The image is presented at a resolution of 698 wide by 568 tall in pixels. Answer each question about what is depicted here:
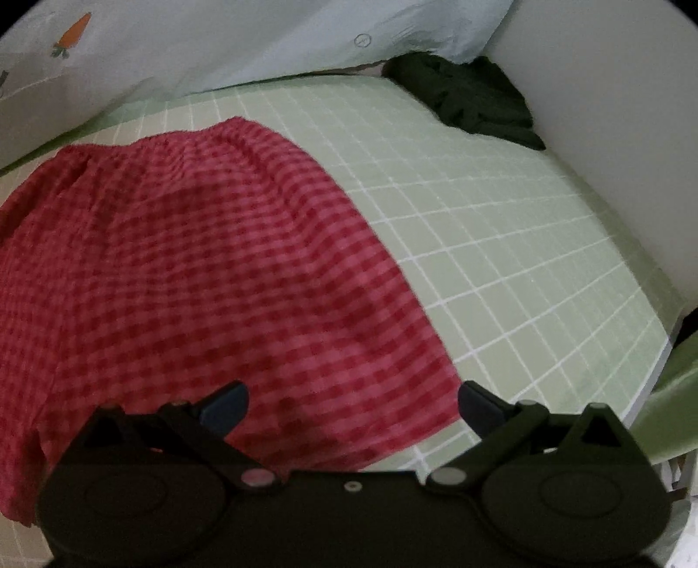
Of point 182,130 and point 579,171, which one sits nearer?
point 182,130

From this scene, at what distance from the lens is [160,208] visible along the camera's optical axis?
236mm

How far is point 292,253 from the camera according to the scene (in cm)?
23.8

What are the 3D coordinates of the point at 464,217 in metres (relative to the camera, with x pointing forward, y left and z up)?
(0.315, -0.113, 0.089)

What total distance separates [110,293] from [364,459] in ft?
0.653

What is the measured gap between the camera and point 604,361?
248 millimetres

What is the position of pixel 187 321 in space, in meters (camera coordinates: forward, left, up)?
(0.189, 0.108, -0.011)

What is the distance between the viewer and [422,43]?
18.17 inches

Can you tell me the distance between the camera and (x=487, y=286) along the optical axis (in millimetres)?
267

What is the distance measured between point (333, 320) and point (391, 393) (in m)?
0.061

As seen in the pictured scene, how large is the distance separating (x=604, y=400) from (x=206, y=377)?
324mm

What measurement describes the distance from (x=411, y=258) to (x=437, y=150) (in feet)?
0.712

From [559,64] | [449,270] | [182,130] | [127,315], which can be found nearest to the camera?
[127,315]

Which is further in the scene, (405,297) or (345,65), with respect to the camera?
(345,65)

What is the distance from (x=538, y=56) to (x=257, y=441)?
2.530 feet

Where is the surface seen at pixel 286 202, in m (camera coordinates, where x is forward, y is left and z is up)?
(0.259, 0.058, 0.085)

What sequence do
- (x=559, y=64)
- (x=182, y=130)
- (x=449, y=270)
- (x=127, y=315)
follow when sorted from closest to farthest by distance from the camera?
(x=127, y=315) < (x=449, y=270) < (x=182, y=130) < (x=559, y=64)

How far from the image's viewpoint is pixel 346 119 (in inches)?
15.49

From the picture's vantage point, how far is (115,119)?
1.071 feet

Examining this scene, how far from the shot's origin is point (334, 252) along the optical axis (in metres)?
0.232

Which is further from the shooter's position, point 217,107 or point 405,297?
point 217,107

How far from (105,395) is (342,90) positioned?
535mm

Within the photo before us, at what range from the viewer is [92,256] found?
0.627ft
